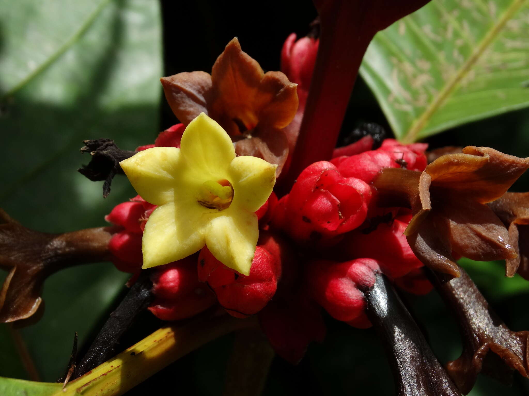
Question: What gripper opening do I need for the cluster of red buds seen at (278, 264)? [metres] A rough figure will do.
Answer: Approximately 0.05 m

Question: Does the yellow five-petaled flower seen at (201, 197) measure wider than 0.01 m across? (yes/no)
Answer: Yes

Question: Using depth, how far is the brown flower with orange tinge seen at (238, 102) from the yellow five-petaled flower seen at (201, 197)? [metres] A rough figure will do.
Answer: Approximately 0.02 m

